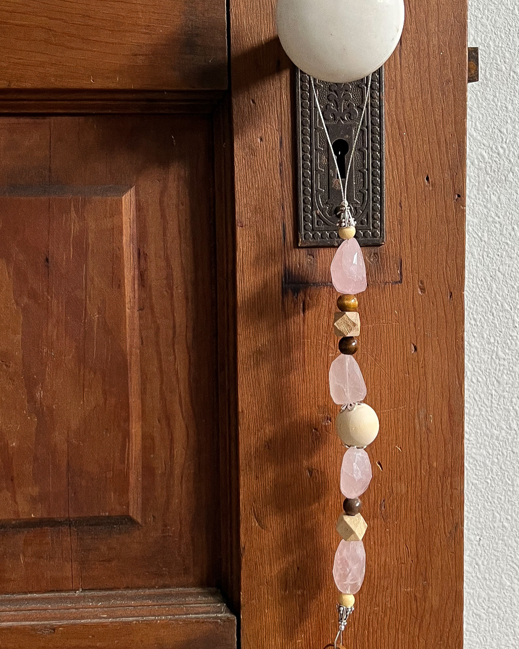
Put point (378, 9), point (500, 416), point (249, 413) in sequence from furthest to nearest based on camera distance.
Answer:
point (500, 416), point (249, 413), point (378, 9)

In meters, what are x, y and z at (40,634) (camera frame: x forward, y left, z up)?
(0.45, 0.13, -0.18)

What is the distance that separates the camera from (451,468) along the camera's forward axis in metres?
0.45

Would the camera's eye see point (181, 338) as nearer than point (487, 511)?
Yes

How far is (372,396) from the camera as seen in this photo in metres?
0.44

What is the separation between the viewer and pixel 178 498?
0.47 metres

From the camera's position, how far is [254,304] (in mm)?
439

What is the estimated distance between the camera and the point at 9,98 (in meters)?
0.44

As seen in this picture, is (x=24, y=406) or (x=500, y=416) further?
(x=500, y=416)

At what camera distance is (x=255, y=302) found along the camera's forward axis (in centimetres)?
44

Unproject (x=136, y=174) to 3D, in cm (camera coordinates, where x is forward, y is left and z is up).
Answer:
(46, 7, 9)

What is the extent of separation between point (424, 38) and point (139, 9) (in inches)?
6.4

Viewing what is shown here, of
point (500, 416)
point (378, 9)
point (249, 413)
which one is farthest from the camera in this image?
point (500, 416)

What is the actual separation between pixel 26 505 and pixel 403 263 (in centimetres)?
27

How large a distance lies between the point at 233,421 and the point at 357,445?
8cm

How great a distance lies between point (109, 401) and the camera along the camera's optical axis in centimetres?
46

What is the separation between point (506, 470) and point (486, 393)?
0.21 ft

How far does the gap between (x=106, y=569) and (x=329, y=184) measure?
270 mm

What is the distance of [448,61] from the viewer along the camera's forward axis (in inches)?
17.0

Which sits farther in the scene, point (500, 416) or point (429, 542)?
point (500, 416)

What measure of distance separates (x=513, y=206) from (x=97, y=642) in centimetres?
42

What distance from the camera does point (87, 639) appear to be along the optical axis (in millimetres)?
451

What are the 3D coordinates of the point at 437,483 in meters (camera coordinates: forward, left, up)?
(0.45, -0.11, -0.09)
